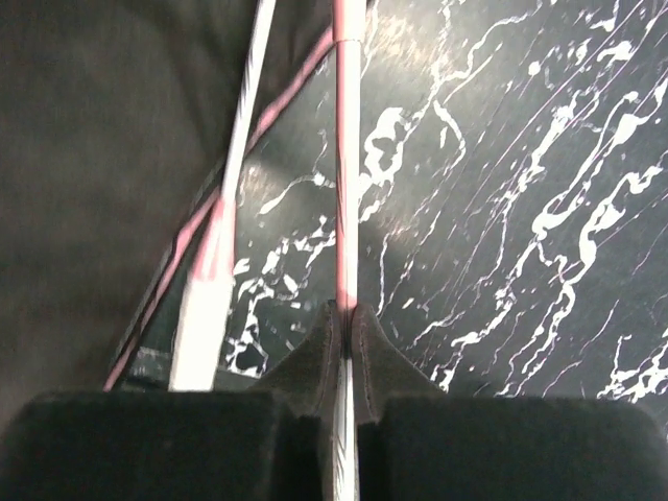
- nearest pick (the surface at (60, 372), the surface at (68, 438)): the surface at (68, 438)
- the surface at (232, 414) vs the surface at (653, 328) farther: the surface at (653, 328)
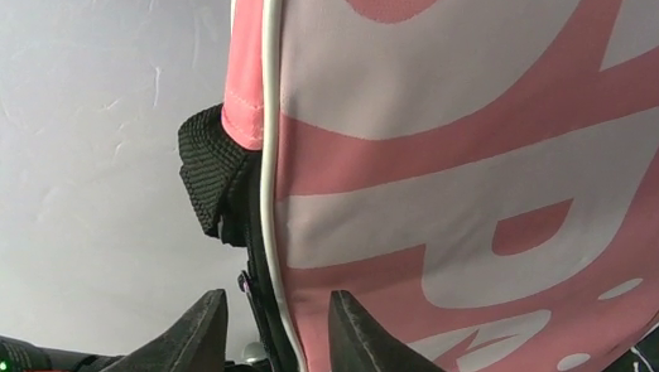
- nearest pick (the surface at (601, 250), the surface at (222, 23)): the surface at (601, 250)
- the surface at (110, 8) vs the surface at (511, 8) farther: the surface at (110, 8)
